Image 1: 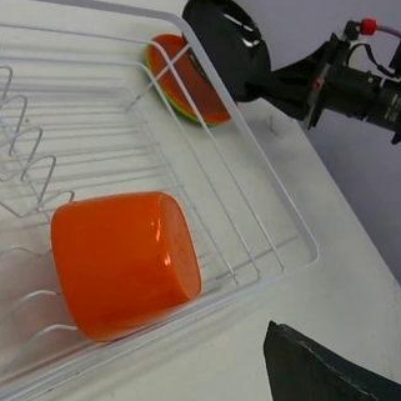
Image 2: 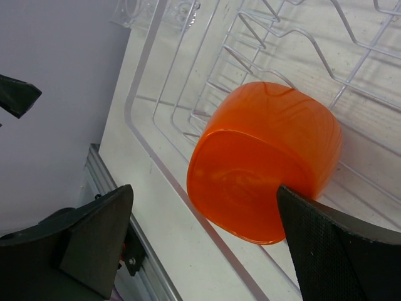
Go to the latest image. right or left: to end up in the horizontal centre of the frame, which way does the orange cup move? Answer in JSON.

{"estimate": "left"}

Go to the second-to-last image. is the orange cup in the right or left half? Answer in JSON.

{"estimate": "left"}

